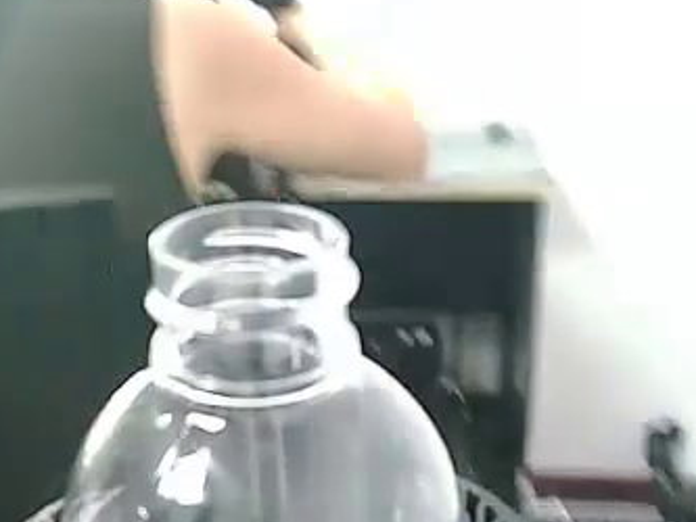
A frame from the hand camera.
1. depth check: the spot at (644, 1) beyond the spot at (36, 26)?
yes
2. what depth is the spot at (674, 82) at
About 1.43 meters from the camera.
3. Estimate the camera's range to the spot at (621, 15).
1.47 meters, roughly.
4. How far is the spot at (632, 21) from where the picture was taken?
Estimated at 1.46 meters.
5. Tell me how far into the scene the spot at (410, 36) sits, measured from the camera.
1.64 meters from the camera.
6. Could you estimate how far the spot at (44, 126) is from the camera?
The depth is 0.70 meters.
